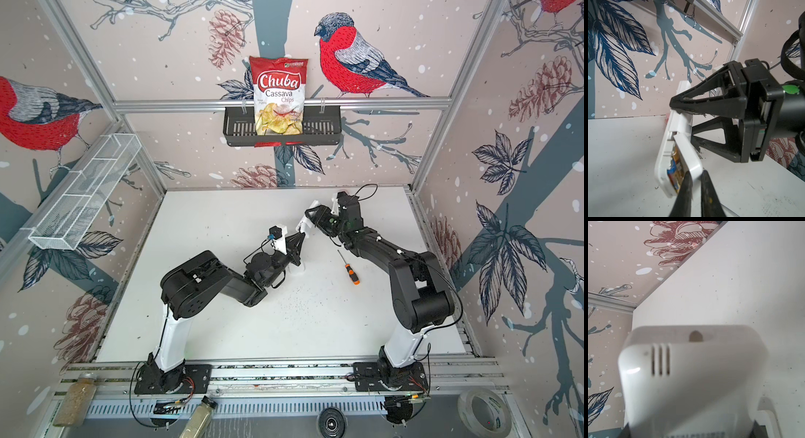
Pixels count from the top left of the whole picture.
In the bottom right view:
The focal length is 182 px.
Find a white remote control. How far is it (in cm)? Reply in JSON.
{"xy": [687, 387], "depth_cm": 6.3}
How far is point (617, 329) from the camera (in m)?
0.778
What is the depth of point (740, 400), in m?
0.068
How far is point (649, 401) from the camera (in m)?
0.064
